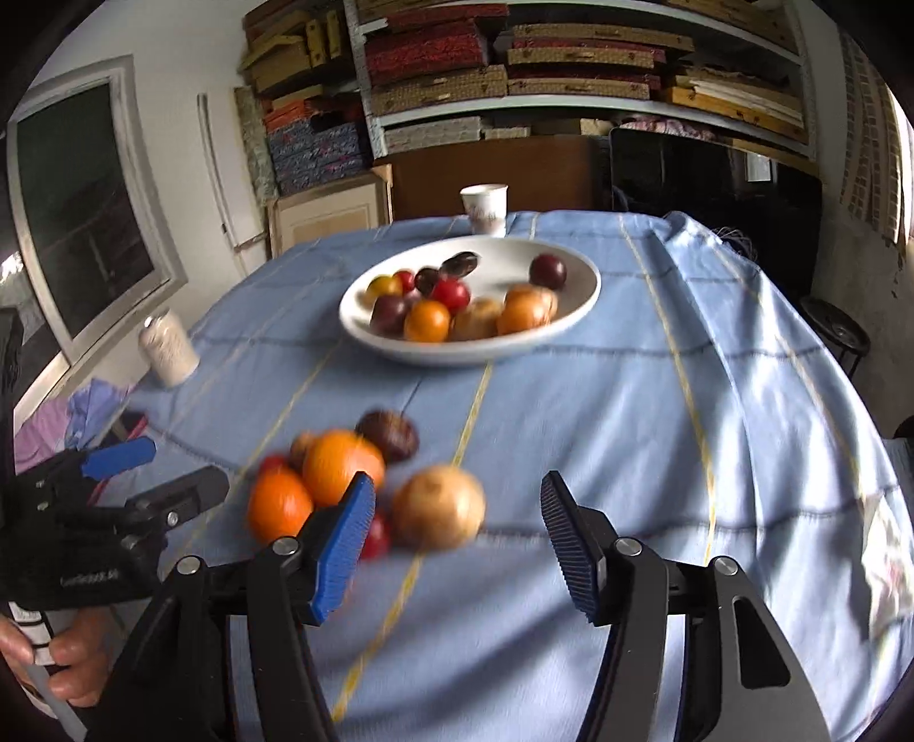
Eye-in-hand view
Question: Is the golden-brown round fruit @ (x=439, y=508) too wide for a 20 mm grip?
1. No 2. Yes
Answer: 2

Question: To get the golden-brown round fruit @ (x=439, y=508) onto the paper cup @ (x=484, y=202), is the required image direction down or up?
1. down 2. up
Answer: 2

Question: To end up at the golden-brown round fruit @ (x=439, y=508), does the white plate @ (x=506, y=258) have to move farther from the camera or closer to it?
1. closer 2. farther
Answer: 1

